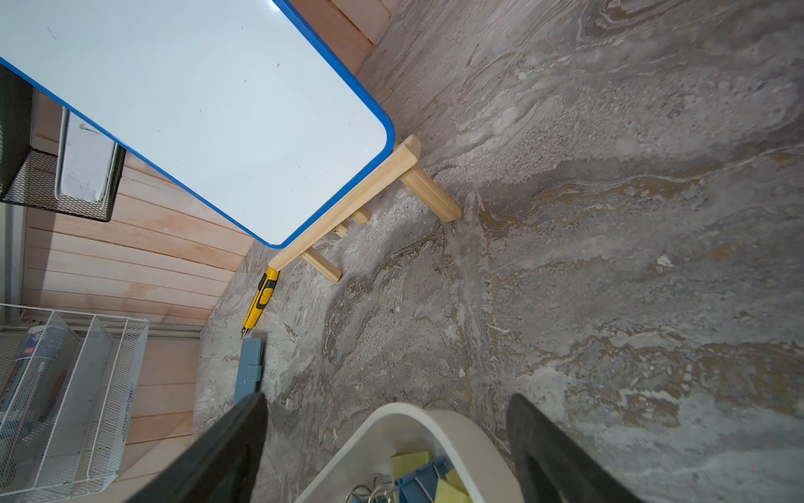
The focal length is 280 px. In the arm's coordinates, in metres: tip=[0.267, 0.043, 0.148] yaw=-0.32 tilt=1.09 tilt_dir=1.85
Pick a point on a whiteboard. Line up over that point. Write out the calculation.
Whiteboard: pixel (213, 84)
Where the gripper would land: (544, 386)
Gap right in the picture ≈ -0.125 m
Gap up in the picture ≈ 0.192 m
Picture right, in the arm's axes = (cos(yaw), sin(yaw)) = (cos(-0.32), sin(-0.32)) = (0.949, -0.315)
Picture up, in the arm's axes = (-sin(yaw), cos(yaw)) = (0.315, 0.949)
Move = gap right × picture right + gap up × picture up = -0.125 × (0.949, -0.315) + 0.192 × (0.315, 0.949) = (-0.058, 0.222) m
Goal = tip + move = (0.267, 0.043) + (-0.058, 0.222) = (0.209, 0.265) m
Distance to move = √((-0.058)² + 0.222²) = 0.229 m
Already lined up (within 0.02 m)? 0.229 ≥ 0.02, so no
